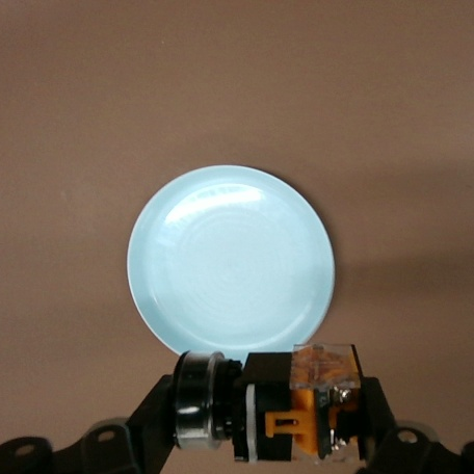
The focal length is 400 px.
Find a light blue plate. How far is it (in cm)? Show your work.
Position in the image: (232, 265)
Edge pixels: (128, 262), (333, 262)
Apparent size = 333 − 128 = 205 px
Real size ≈ 18.2 cm
Depth = focal length × real size ÷ apparent size = 400 × 18.2 ÷ 205 = 35.5 cm
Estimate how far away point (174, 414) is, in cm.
13.9
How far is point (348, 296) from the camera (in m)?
0.371
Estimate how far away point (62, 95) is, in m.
0.356
